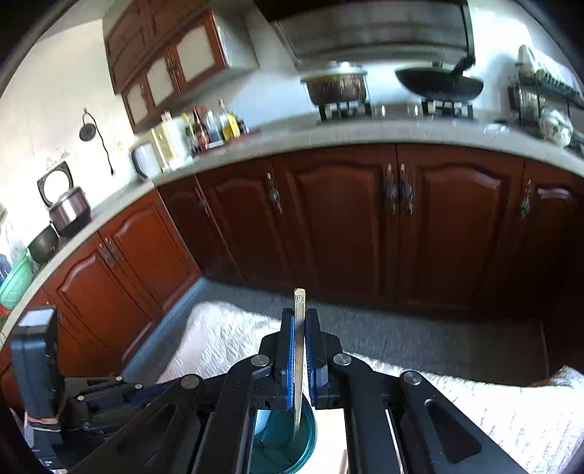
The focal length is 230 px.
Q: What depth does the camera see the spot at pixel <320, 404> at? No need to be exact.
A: 7 centimetres
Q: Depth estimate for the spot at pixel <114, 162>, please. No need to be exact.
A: 115 centimetres
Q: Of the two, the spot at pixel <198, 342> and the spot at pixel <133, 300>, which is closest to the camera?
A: the spot at pixel <198, 342>
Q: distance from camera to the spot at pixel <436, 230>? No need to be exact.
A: 59 centimetres
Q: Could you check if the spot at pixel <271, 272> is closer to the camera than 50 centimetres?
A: no
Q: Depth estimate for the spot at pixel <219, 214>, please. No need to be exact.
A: 98 centimetres
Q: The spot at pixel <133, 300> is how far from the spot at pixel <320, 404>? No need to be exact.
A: 132 centimetres
